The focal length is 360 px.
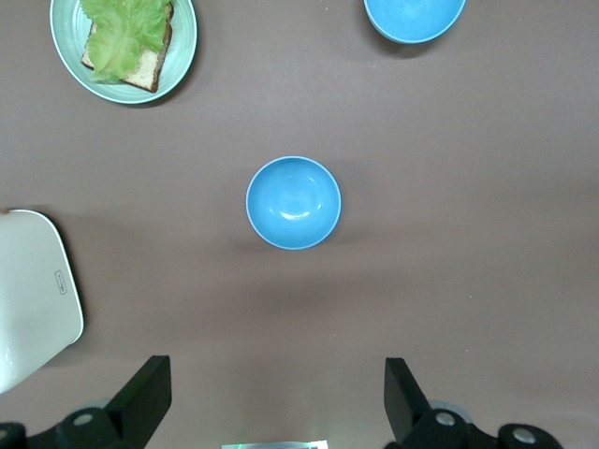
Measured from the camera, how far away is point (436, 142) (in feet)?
1.79

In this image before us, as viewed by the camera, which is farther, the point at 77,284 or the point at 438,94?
the point at 77,284

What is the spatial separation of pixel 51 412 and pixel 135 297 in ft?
0.92

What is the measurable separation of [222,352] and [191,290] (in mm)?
121

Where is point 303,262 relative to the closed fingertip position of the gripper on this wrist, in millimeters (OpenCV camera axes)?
(12, -8, 421)

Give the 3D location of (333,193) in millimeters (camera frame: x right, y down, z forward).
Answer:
(45, -51, 519)

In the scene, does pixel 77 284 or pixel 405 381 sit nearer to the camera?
pixel 405 381

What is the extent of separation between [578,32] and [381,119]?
299mm

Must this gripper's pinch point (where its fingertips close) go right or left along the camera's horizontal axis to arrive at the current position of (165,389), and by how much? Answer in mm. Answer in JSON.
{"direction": "left", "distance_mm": 45}

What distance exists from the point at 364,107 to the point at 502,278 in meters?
0.35

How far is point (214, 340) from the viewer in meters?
0.61

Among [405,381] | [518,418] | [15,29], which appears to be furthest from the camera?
[518,418]

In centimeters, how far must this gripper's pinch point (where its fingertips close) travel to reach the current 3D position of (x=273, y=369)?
49.7

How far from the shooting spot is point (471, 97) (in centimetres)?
53.1

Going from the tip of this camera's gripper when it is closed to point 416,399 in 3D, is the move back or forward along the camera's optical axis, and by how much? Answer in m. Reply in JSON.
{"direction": "back", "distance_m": 0.048}

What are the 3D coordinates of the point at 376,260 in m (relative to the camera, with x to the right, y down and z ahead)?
(0.119, 0.051, 0.584)

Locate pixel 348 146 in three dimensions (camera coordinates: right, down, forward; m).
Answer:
(0.070, -0.124, 0.547)

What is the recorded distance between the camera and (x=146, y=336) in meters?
0.61

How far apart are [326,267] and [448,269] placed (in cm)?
19.9

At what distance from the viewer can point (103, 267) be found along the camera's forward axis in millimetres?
590

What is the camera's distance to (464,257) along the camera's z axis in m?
0.58

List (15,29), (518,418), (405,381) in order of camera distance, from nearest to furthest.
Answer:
(405,381) → (15,29) → (518,418)

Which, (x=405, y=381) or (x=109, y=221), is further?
(x=109, y=221)

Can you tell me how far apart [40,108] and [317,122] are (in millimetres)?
415

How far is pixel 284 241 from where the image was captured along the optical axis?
0.53 metres

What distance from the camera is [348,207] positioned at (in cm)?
56.6

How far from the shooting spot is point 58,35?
0.50 metres
